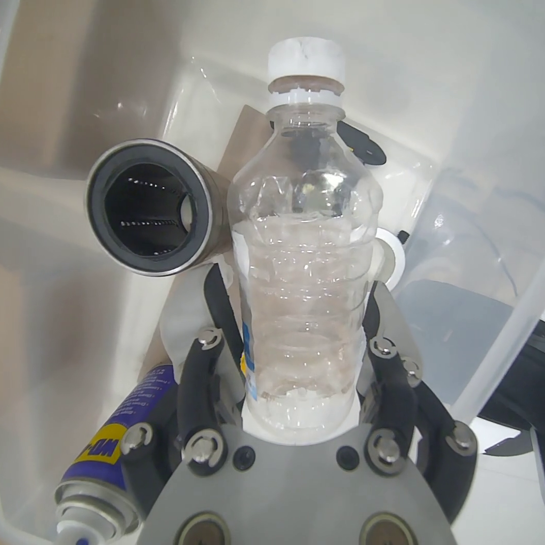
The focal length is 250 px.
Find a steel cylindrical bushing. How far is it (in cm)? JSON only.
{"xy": [151, 206], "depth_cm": 11.0}
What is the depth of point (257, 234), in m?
0.082
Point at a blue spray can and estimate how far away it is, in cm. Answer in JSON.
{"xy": [110, 444], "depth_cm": 11.8}
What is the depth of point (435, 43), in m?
0.139
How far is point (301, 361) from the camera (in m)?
0.099
